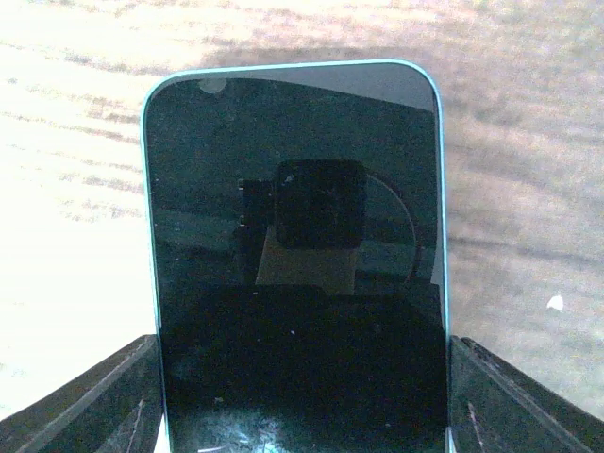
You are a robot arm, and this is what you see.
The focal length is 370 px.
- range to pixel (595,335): 9.7 centimeters
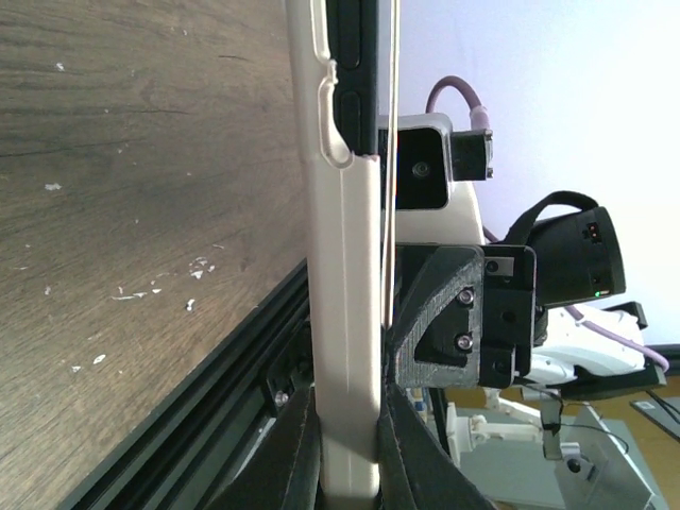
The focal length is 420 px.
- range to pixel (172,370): 30.6 centimeters
